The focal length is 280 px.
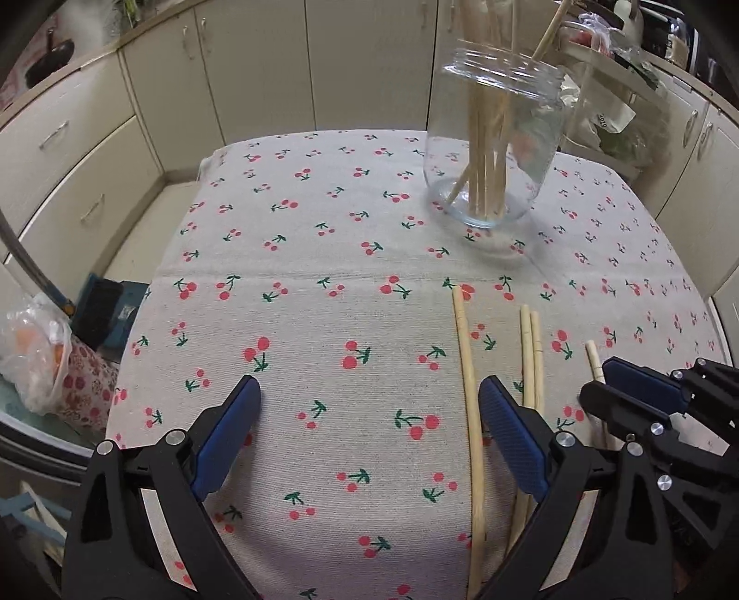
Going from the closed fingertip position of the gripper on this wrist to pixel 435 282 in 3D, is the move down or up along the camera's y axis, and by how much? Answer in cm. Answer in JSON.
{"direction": "up", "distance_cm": 4.5}

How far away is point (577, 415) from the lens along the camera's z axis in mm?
107

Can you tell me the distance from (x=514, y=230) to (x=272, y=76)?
0.917 m

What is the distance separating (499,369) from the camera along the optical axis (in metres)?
0.125

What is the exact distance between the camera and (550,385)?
11.8cm

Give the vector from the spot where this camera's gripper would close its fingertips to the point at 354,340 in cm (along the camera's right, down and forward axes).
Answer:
(-0.6, -1.6, 0.3)

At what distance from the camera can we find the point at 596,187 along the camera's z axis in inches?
8.88

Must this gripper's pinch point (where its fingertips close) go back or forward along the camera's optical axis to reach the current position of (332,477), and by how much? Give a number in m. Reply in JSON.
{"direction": "back", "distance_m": 0.032}

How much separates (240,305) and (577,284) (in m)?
0.211

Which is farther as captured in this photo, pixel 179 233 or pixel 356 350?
pixel 179 233

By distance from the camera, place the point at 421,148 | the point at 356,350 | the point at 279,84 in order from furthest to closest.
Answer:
the point at 279,84 → the point at 421,148 → the point at 356,350

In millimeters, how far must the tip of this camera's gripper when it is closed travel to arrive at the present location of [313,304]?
45

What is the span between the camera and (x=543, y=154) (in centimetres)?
12.6

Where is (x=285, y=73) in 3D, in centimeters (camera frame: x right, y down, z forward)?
(-25.9, -71.5, 65.7)

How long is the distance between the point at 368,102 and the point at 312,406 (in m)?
0.929

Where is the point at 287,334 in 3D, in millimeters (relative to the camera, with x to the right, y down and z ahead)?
(-39, 17, 134)

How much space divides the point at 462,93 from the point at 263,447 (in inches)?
7.73

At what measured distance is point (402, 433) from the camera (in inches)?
4.31

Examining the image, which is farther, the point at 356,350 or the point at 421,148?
the point at 421,148

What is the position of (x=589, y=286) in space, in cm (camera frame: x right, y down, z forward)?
(15.4, -0.9, 15.3)

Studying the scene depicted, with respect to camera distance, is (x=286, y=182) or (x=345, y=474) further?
(x=286, y=182)

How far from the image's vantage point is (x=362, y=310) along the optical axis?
0.470 ft

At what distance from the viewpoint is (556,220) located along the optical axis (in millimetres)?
191

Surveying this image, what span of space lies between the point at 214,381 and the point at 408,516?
0.346 ft

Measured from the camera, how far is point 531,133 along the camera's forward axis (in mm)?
115

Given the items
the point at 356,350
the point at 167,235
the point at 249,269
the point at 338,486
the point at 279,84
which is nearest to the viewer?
the point at 338,486

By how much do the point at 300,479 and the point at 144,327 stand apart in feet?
0.410
